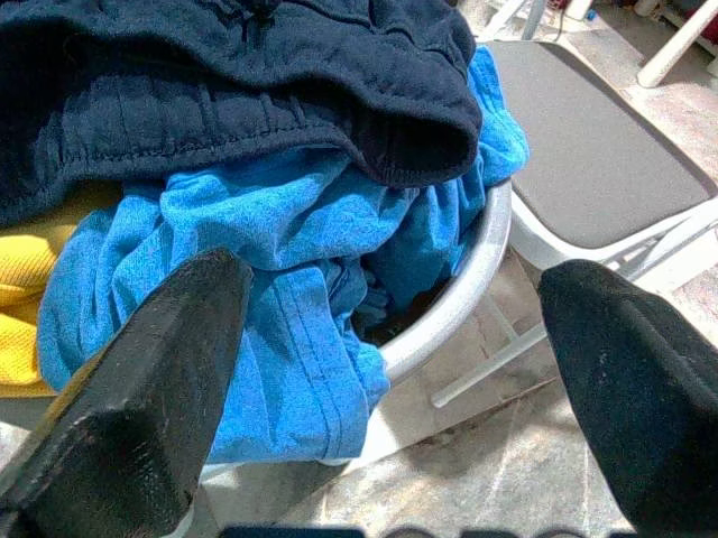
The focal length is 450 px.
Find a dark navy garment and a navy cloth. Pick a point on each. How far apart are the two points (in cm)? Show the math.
Dark navy garment: pixel (120, 89), depth ≈ 14.0 cm
Navy cloth: pixel (297, 212), depth ≈ 15.3 cm
Gap in the image plane ≈ 6.6 cm
Depth gap = 15.3 - 14.0 = 1.3 cm
Distance = √(gap in the image plane² + depth gap²) = √(6.6² + 1.3²) = 6.7 cm
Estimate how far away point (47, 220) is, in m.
0.151
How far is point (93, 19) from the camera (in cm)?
13.2
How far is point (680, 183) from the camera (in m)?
0.603
